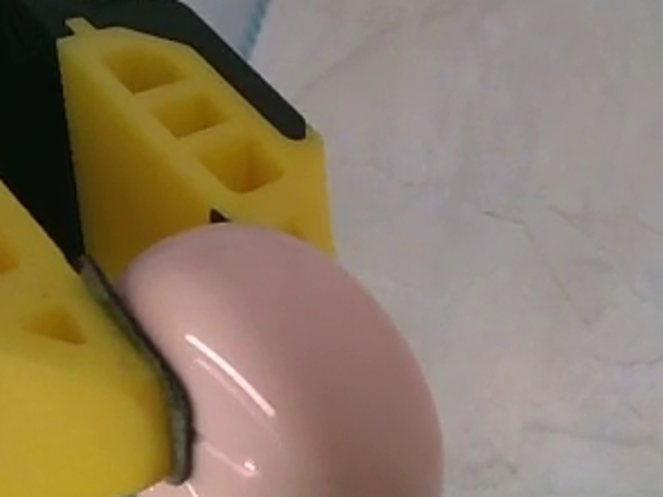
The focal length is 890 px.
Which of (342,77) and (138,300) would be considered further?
(342,77)

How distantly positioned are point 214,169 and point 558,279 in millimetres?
242

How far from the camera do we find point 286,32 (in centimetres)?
62.8

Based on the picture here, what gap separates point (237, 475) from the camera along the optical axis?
0.307 feet

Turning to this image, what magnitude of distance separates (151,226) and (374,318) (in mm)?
50

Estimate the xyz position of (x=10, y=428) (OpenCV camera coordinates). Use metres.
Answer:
(-0.034, 0.019, 0.095)

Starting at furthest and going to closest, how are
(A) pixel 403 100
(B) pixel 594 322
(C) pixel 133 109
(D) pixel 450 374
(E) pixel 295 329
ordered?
(A) pixel 403 100
(D) pixel 450 374
(B) pixel 594 322
(C) pixel 133 109
(E) pixel 295 329

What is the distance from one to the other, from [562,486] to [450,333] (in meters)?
0.098

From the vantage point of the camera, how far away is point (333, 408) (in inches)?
3.54

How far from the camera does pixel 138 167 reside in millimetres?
132

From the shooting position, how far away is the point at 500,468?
0.351 m

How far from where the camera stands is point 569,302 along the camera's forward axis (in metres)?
0.337

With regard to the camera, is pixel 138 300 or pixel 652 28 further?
pixel 652 28

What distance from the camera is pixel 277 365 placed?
3.54 inches

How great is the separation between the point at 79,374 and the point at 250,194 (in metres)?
0.040

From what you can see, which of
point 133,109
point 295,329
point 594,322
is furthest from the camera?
point 594,322

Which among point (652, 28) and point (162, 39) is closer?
point (162, 39)

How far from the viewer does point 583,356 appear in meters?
0.325

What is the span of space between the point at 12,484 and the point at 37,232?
0.094 feet

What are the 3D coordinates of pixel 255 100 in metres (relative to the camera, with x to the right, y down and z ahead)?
(-0.012, -0.023, 0.140)

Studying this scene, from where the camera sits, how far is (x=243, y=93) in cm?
14.0

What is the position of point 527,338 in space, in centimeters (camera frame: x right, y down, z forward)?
(7.9, 3.7, 35.4)

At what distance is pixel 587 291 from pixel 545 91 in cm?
9.5
